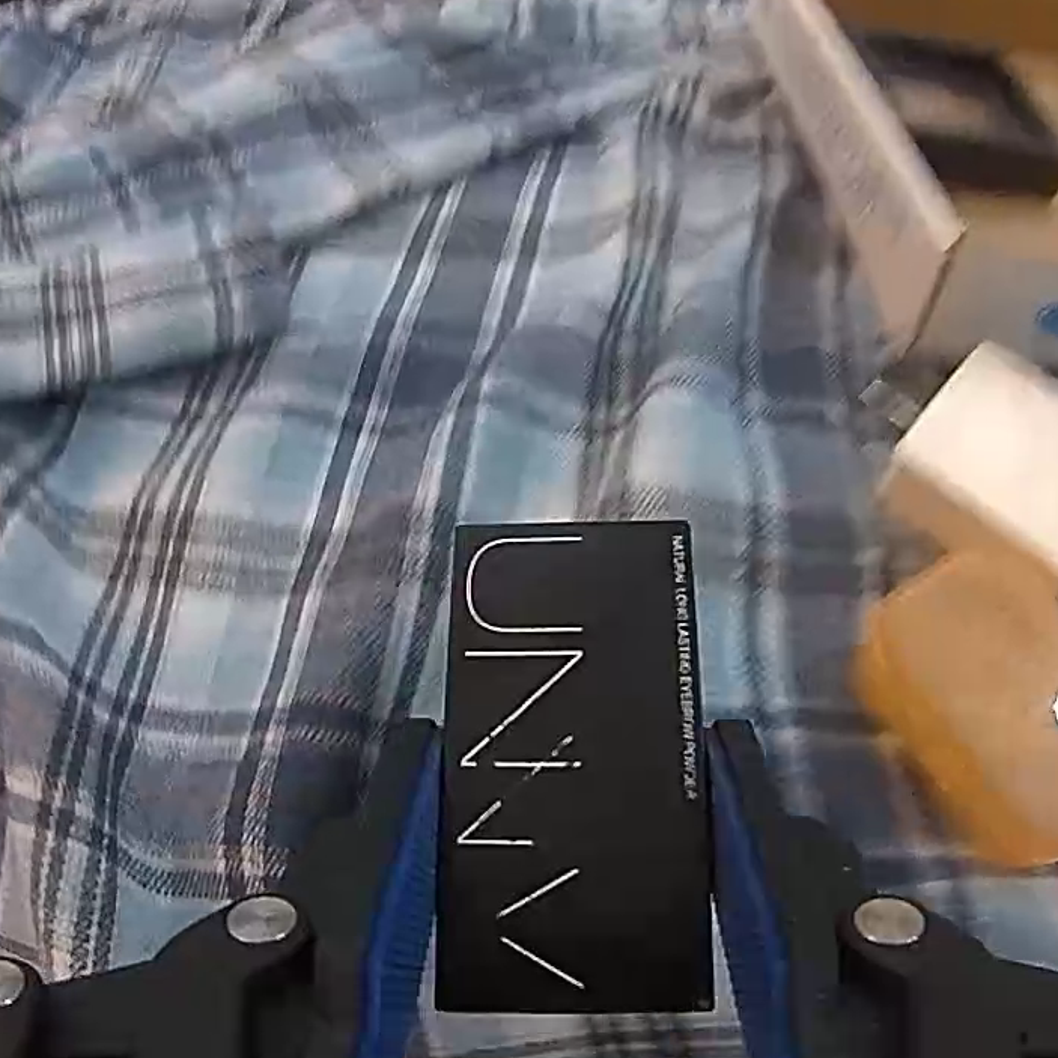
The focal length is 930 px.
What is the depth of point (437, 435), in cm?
19.8
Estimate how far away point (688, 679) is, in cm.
11.9
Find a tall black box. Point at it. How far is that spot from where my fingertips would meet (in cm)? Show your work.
Where the fingertips would meet: at (572, 748), depth ≈ 13.1 cm
Tall black box: at (577, 778), depth ≈ 11.2 cm
Ahead = object depth - fingertip depth = 11.2 - 13.1 = -1.9 cm
Right of the fingertips ≈ 0.1 cm
Down from the fingertips ≈ -0.1 cm
Total distance = sqrt(ahead^2 + right^2 + down^2) = sqrt((-1.9)^2 + 0.1^2 + (-0.1)^2) = 1.9 cm
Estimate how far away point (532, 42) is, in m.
0.292
